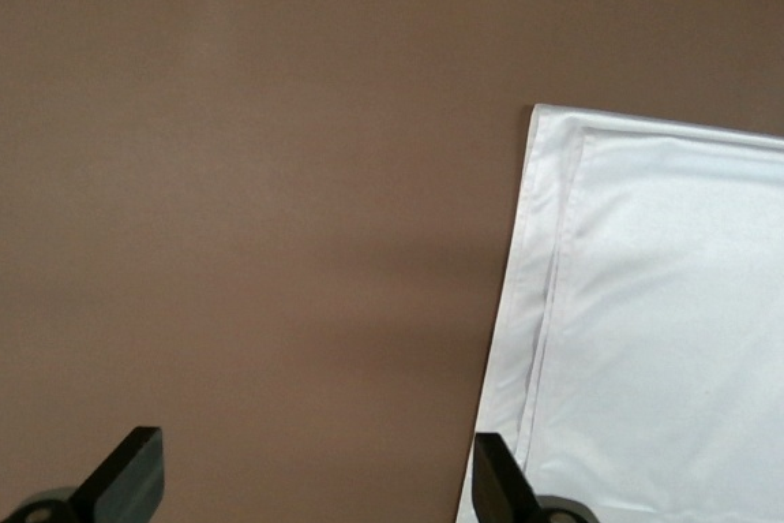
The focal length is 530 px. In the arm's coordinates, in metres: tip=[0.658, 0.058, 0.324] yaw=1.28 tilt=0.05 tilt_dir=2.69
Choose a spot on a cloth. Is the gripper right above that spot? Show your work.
Cloth: pixel (634, 395)
Going straight down, the gripper lands at: (339, 310)
Offset right in the image ≈ 0.279 m
Offset up in the image ≈ -0.088 m
Image right, in the arm's axes = (cos(yaw), sin(yaw)) = (cos(1.28), sin(1.28)) = (0.287, 0.958)
Image up, in the arm's axes = (-sin(yaw), cos(yaw)) = (-0.958, 0.287)
Move = offset right * image right + offset up * image up = 0.279 * (0.287, 0.958) + (-0.088) * (-0.958, 0.287) = (0.164, 0.242) m
Goal = tip + move = (0.658, 0.058) + (0.164, 0.242) = (0.822, 0.300) m
Length of the move = sqrt(0.164^2 + 0.242^2) = 0.292 m
Lined up (within 0.02 m)? 0.292 >= 0.02, so no
